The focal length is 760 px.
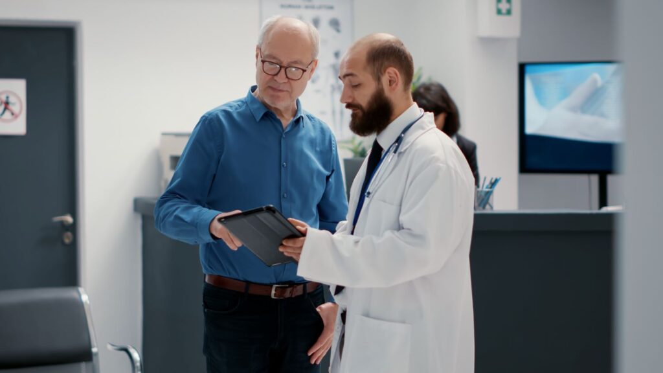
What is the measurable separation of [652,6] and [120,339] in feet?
14.4

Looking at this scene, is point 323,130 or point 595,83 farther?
point 595,83

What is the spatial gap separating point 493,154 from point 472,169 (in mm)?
799

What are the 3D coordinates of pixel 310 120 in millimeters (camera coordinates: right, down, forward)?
(-61, -191, 2172)

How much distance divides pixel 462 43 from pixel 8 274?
3101 millimetres

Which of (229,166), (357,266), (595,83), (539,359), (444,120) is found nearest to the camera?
(357,266)

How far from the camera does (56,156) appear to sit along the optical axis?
4590 mm

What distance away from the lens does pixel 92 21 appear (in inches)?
176

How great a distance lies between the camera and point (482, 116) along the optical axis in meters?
4.80

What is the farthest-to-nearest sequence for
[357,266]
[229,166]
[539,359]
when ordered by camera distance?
[539,359], [229,166], [357,266]

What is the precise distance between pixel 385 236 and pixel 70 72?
11.7 feet

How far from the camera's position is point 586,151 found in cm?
515

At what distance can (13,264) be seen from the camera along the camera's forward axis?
4.52 m

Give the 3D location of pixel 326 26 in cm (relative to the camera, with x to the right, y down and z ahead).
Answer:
(-3, -106, 501)

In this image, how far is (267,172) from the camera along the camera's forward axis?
1983 millimetres

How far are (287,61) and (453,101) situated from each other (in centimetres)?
263

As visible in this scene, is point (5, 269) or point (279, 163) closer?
point (279, 163)

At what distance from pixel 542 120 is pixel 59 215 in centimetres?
319

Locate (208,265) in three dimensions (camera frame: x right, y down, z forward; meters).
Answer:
(-0.32, 0.21, 1.98)

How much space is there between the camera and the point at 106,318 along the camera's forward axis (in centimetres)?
450

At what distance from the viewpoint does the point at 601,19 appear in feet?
18.7

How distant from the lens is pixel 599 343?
9.09 ft

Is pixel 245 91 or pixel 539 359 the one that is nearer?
pixel 539 359
